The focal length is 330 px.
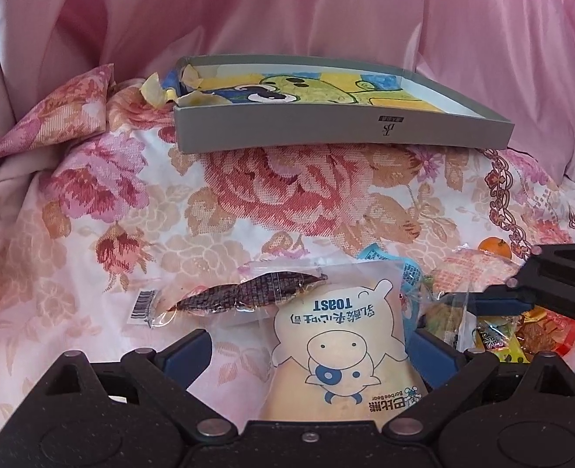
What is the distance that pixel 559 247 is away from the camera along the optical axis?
14.6 centimetres

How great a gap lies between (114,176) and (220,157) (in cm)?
8.8

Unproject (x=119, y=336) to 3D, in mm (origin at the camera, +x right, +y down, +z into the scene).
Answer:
(-100, 58, 167)

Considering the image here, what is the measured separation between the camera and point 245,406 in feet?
0.481

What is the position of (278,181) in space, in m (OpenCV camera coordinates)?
(-0.007, -0.042, 0.265)

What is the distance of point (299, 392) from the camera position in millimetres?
134

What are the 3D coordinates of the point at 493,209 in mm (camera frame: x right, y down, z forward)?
(235, -32, 321)

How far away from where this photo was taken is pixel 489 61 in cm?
46.4

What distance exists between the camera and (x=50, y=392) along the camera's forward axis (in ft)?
0.207

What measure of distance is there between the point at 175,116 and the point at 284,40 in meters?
0.315

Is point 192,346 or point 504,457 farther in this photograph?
point 192,346

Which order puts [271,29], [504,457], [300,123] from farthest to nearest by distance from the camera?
[271,29], [300,123], [504,457]

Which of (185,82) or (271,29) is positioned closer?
(185,82)

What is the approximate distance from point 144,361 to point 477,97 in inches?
24.48

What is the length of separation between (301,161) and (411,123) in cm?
9.6

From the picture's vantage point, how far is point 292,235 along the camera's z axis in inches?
10.03

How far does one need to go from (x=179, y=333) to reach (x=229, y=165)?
0.444ft

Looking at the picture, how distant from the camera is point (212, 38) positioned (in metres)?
0.398

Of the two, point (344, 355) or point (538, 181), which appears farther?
point (538, 181)

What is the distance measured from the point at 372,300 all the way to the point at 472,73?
52.9cm

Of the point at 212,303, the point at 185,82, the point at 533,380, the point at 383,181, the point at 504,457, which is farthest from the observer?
the point at 185,82

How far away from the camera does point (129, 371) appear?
0.077 m

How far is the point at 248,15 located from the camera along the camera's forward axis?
39.8 cm
